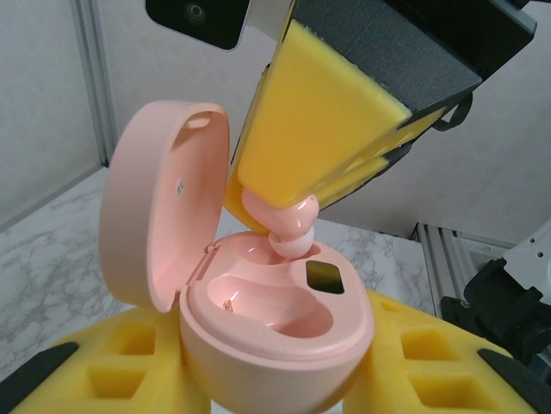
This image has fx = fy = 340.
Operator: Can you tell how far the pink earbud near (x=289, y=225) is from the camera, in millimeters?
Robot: 83mm.
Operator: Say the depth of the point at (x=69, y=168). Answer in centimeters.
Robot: 71.4cm.
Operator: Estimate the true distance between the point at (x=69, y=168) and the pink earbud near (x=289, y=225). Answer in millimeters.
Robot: 775mm.
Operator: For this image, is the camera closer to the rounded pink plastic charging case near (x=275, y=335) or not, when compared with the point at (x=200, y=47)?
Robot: Yes.
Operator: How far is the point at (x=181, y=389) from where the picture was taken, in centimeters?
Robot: 5.8cm.
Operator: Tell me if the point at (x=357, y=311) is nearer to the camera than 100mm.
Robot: Yes.
